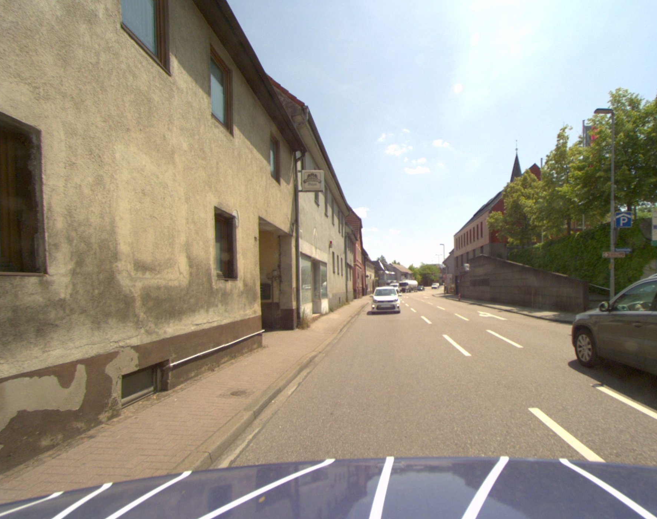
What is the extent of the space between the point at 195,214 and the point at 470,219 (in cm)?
5076

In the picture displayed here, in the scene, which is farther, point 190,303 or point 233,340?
point 233,340

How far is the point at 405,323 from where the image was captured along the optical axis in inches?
528

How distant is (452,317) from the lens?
14.7 m

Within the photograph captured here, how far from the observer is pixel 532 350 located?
23.6 ft

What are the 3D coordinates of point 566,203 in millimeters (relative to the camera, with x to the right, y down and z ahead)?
(15359, -3668, 19673)

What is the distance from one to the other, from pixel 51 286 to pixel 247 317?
13.8 feet

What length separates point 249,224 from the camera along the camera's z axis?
307 inches

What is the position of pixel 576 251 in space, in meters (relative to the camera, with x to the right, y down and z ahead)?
(14.47, -0.54, 17.47)

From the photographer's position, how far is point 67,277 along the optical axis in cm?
354

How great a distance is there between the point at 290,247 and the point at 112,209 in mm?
7199

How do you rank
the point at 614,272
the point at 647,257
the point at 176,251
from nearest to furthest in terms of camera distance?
1. the point at 176,251
2. the point at 647,257
3. the point at 614,272

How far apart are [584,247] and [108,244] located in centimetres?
2055

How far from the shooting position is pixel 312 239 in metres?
14.2

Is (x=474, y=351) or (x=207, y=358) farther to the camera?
(x=474, y=351)

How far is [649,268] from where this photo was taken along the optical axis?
40.4ft

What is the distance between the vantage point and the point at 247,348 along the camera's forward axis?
284 inches

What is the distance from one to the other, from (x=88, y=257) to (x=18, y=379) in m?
1.19

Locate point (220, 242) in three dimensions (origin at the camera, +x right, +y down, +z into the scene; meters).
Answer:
(-1.93, -0.28, 6.91)

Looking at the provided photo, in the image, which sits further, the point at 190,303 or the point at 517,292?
the point at 517,292

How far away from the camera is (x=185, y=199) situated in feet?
17.7

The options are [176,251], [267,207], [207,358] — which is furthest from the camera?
[267,207]

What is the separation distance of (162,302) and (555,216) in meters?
22.3
